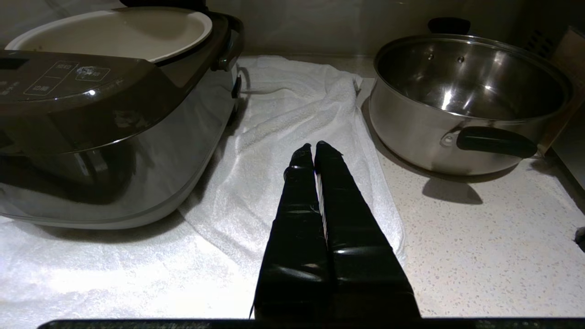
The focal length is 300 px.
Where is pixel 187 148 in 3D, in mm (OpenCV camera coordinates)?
(-109, -19, 313)

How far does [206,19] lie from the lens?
406mm

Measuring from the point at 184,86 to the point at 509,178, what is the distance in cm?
45.4

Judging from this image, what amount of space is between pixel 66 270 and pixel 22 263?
0.184 ft

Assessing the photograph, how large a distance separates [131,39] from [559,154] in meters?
0.671

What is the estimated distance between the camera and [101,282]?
0.311m

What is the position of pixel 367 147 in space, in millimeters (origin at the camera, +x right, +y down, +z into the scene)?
(121, -29, 452)

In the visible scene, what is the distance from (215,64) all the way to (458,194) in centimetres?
36.8

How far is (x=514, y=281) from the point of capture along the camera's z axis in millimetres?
315

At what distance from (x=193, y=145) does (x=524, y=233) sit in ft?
1.356

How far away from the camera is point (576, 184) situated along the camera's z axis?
1.313ft

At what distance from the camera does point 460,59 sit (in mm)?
498

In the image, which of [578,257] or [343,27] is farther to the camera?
[343,27]

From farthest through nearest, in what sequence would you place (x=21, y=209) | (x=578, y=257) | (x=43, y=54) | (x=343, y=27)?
(x=343, y=27) → (x=578, y=257) → (x=21, y=209) → (x=43, y=54)

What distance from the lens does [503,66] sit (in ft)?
1.531

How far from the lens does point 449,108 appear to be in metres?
0.495

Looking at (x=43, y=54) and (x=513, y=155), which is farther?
(x=513, y=155)

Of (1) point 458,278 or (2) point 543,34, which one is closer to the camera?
(1) point 458,278

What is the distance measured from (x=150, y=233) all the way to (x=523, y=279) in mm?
426

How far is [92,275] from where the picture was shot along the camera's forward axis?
1.041ft

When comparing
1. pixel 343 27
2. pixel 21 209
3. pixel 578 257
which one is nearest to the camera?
pixel 21 209

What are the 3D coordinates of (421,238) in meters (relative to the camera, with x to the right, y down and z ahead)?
(0.161, 0.088, 0.354)

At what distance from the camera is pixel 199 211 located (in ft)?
1.193
